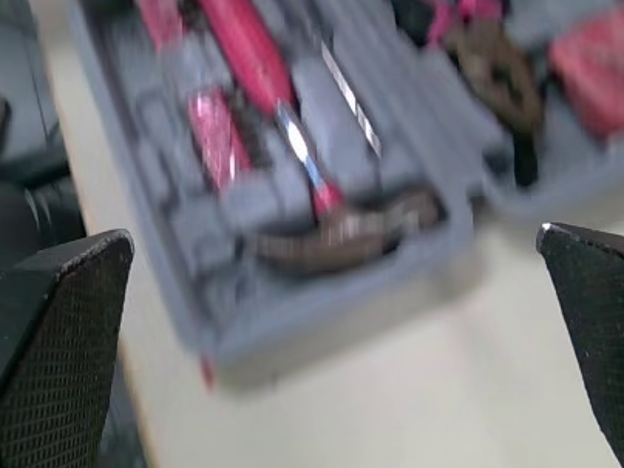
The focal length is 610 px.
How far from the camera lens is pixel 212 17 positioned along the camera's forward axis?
0.275m

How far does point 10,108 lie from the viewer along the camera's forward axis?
3.796 ft

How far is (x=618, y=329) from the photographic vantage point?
8.2 centimetres

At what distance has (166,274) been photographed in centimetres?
23.2

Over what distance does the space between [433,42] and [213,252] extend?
12.9 centimetres

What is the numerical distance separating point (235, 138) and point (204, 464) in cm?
12.7

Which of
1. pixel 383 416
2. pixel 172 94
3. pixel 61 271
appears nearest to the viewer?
pixel 61 271

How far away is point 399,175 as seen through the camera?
0.241 metres

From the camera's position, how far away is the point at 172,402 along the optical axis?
9.11 inches

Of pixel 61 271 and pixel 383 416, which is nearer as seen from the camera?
pixel 61 271

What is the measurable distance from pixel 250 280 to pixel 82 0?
0.168 m

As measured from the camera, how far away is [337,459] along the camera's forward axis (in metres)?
0.218

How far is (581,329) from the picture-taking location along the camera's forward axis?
93 mm

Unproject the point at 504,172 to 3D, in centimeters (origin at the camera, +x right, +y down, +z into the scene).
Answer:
(7.5, -2.4, 23.7)

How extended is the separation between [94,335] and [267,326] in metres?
0.137

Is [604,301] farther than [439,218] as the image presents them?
No

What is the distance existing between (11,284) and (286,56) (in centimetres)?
21.8

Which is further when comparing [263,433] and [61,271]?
[263,433]

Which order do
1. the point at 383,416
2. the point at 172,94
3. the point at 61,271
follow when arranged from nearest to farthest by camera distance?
the point at 61,271 → the point at 383,416 → the point at 172,94

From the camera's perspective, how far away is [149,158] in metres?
0.254

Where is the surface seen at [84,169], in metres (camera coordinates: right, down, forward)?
(-0.104, -0.030, 0.271)

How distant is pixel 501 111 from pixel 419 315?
87mm

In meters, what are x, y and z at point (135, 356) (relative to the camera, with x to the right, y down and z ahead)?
(-0.070, 0.048, 0.239)
